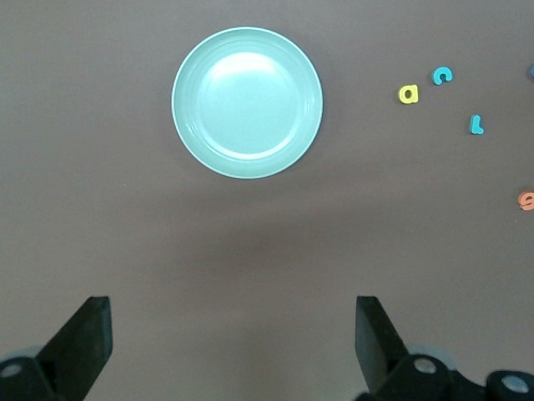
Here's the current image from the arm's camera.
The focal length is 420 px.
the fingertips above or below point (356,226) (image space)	below
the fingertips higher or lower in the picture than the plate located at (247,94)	lower
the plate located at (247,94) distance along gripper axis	408 mm
